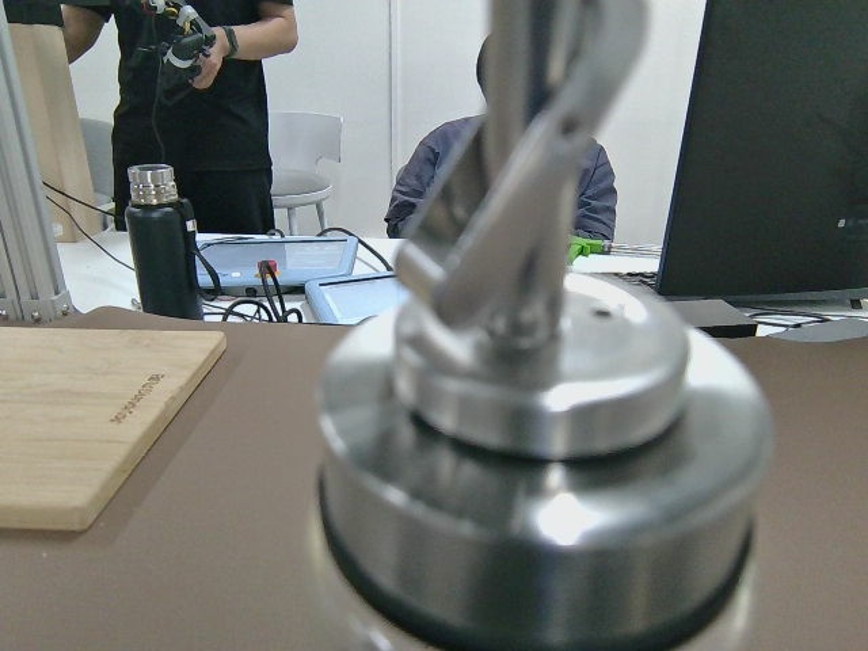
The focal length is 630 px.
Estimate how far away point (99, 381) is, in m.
0.472
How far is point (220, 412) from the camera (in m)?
0.465
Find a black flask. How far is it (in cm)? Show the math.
Pixel: (160, 224)
Edge pixels: (131, 246), (194, 239)
Span in pixels = √((194 - 131)² + (246 - 239)²) = 63 px
Actual span ≈ 7.1 cm
Distance from the camera = focal length · actual span / span in pixels = 630 · 7.1 / 63 = 71.0 cm
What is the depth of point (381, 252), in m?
1.150
